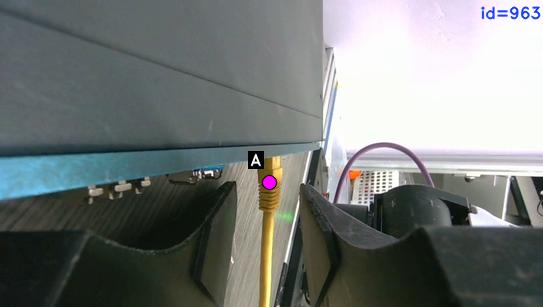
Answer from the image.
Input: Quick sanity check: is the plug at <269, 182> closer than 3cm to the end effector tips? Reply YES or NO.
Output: YES
